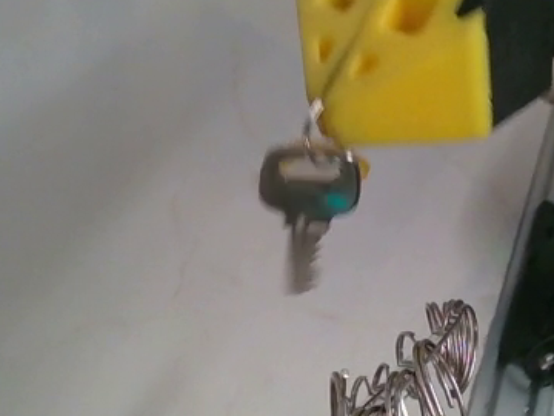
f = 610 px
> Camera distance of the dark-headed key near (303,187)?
Maybe 14.3 centimeters.
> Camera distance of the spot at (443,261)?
Maybe 50.0 centimeters.
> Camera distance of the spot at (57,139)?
Maybe 49.3 centimeters.
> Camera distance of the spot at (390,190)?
Maybe 54.1 centimeters.
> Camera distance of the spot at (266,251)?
Maybe 46.5 centimeters.
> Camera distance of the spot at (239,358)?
Maybe 40.1 centimeters.
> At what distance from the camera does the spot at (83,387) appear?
About 36.7 centimeters from the camera.
